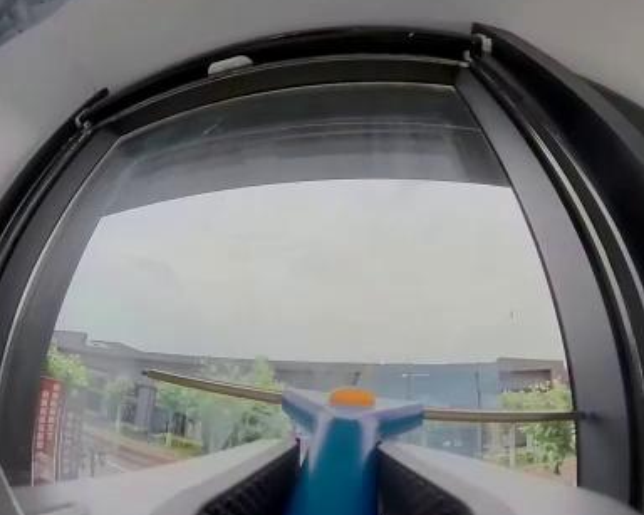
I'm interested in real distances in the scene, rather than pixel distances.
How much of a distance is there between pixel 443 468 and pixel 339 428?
0.043 m

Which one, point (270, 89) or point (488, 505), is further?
point (270, 89)

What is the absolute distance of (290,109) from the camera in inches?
17.63

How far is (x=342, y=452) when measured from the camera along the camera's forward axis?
0.076 m

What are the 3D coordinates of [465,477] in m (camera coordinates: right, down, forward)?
(0.042, 0.062, 0.049)

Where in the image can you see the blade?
[468, 413]

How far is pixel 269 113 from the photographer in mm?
454

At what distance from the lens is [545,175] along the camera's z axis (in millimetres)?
195

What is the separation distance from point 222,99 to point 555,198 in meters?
0.583

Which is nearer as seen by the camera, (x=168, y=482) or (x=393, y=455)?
(x=168, y=482)

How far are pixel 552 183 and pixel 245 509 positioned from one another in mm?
308

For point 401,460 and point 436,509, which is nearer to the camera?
point 436,509

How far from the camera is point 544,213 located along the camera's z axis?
0.643ft

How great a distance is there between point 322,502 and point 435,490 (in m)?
0.038

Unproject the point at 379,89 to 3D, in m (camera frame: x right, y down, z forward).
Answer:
(0.100, -0.314, 0.444)

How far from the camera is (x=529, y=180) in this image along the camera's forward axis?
0.221 m

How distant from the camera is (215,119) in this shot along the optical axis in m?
0.481

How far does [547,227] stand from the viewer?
0.189 m
